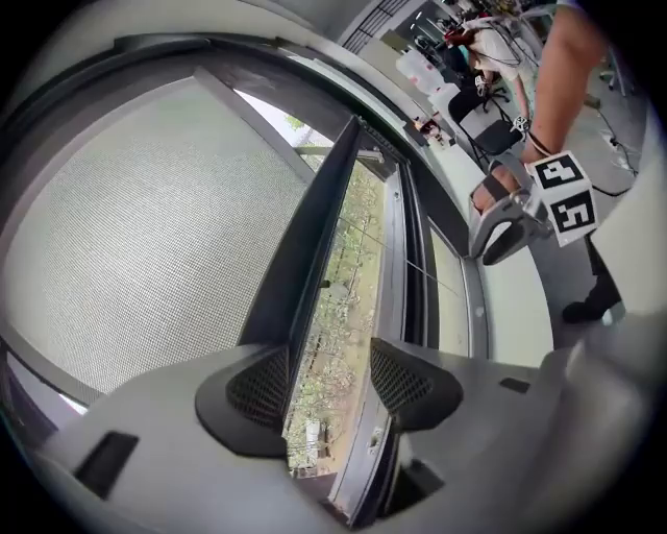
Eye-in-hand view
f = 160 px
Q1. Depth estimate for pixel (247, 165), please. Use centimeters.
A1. 37.6 cm

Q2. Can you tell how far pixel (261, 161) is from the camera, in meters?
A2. 0.413 m

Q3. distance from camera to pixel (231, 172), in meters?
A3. 0.338 m

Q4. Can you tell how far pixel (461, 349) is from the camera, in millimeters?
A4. 569 mm

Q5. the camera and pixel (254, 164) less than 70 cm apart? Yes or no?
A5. yes

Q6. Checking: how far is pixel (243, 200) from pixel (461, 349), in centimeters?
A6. 104.1 cm

